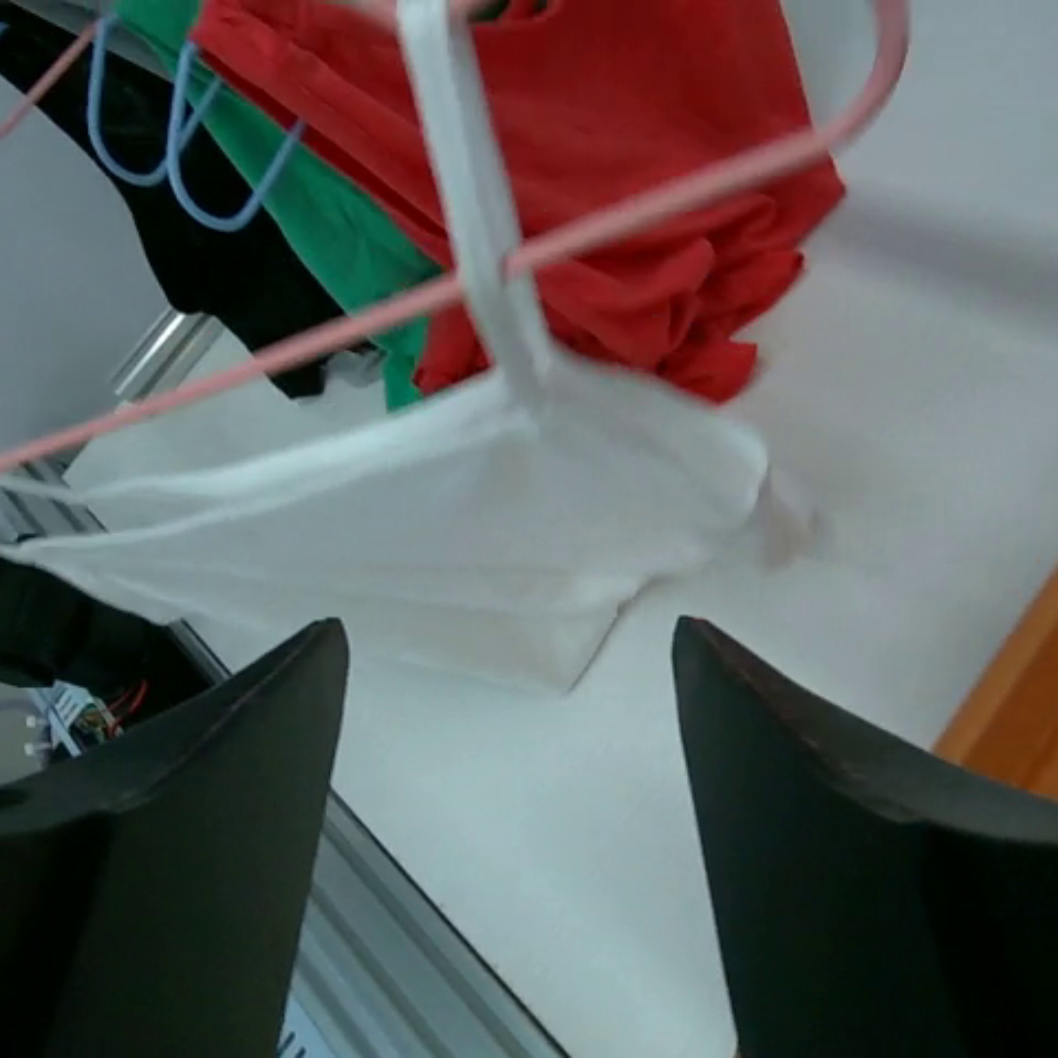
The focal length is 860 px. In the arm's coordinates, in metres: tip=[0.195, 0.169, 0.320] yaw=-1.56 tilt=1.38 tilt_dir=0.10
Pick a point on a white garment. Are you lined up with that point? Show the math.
White garment: at (479, 530)
Where the gripper would land if it went straight down: (798, 854)
Gap right in the image ≈ -0.058 m
Gap up in the image ≈ 0.082 m
Image right, in the arm's axes = (cos(yaw), sin(yaw)) = (cos(-1.56), sin(-1.56)) = (0.011, -1.000)
Image up, in the arm's axes = (-sin(yaw), cos(yaw)) = (1.000, 0.011)
Move = gap right * image right + gap up * image up = -0.058 * (0.011, -1.000) + 0.082 * (1.000, 0.011) = (0.081, 0.059) m
New position = tip + move = (0.195, 0.169) + (0.081, 0.059) = (0.276, 0.228) m
Distance to move = sqrt(0.081^2 + 0.059^2) = 0.100 m
Lined up (within 0.02 m)? 0.100 >= 0.02, so no
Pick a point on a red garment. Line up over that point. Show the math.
Red garment: at (616, 98)
Where the gripper would land if it went straight down: (798, 854)
Gap right in the image ≈ -0.016 m
Gap up in the image ≈ 0.357 m
Image right, in the arm's axes = (cos(yaw), sin(yaw)) = (cos(-1.56), sin(-1.56)) = (0.011, -1.000)
Image up, in the arm's axes = (-sin(yaw), cos(yaw)) = (1.000, 0.011)
Move = gap right * image right + gap up * image up = -0.016 * (0.011, -1.000) + 0.357 * (1.000, 0.011) = (0.357, 0.020) m
New position = tip + move = (0.195, 0.169) + (0.357, 0.020) = (0.552, 0.189) m
Distance to move = sqrt(0.357^2 + 0.020^2) = 0.358 m
Lined up before moving (within 0.02 m)? 0.358 >= 0.02, so no
